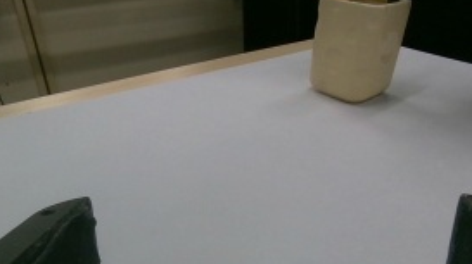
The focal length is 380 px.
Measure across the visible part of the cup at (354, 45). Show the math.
True size ≈ 9.1 cm
Edges: (316, 38), (396, 53)
Size in pixels = √((396 - 316)² + (53 - 38)²) = 81 px
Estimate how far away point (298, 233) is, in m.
0.253
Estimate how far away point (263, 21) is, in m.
1.361
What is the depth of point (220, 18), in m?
1.789
